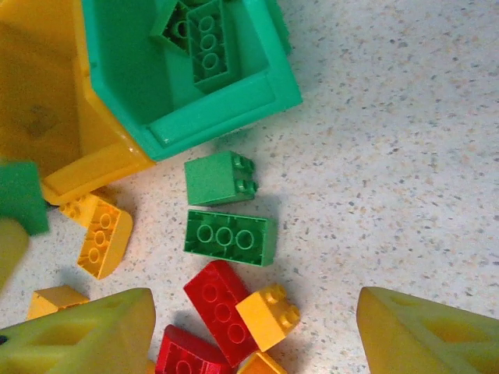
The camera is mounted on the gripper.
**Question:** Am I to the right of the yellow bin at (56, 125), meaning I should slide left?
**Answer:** yes

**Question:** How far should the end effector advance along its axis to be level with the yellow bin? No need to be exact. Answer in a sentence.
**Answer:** The forward offset of the yellow bin from the gripper's fingertips along the approach axis is 223 millimeters.

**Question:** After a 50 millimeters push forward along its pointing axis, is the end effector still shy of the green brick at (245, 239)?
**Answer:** yes

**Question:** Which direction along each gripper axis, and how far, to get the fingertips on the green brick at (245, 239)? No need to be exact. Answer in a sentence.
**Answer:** In the end effector's own frame, reaching the green brick at (245, 239) takes a move of 6 millimeters to the left, 53 millimeters down and 107 millimeters forward.

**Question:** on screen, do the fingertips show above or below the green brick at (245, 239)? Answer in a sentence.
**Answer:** In the photo, the fingertips are below the green brick at (245, 239).

